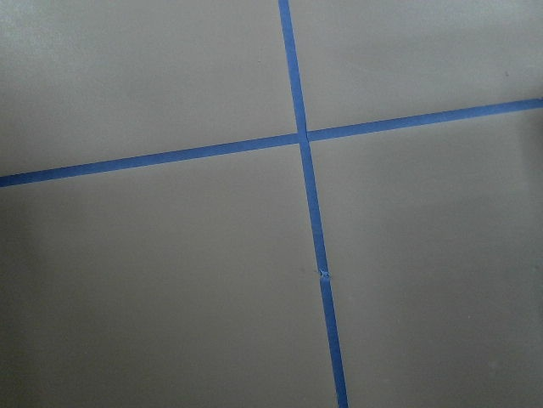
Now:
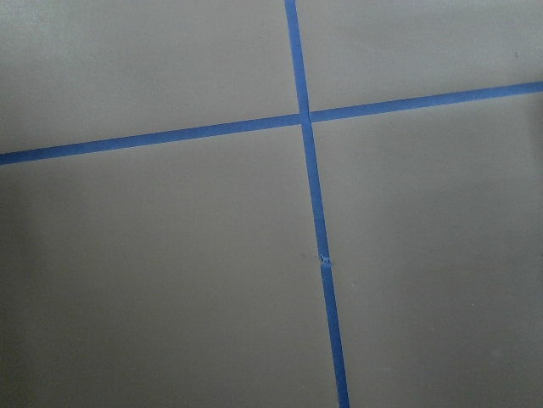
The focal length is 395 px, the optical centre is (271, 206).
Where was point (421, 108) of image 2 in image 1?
[415, 126]
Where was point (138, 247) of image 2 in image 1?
[143, 264]
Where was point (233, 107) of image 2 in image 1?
[234, 128]
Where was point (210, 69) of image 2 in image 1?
[212, 91]
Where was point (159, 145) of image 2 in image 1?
[163, 165]
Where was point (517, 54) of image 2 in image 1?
[507, 74]
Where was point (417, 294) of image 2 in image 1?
[415, 307]
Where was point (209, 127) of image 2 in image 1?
[211, 147]
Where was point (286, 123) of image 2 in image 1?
[285, 142]
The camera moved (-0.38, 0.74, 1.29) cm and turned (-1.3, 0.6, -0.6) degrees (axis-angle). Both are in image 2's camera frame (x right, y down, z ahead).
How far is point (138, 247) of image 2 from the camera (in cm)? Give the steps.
Same point in image 1: (143, 264)
Lens distortion: small
Without the rotation = (143, 264) rotated by (1.3, -0.6, 0.6) degrees = (138, 254)
Disparity in y = 254 - 247 = 7 px, too small to triangulate
Depth by eye ≈ 36.9 cm
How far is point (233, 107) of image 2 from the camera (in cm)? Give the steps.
Same point in image 1: (234, 128)
Lens distortion: small
Without the rotation = (234, 128) rotated by (1.3, -0.6, 0.6) degrees = (231, 118)
Disparity in y = 118 - 107 = 11 px
Pixels from centre = 118 - 206 = -88 px
Depth = (focal length × move down - pixels from centre × move ahead) / disparity = (395 × 0.74 - (-88) × 1.29) / 11 = (292.3 - (-113.52)) / 11 = 405.82 / 11 = 36.9 cm
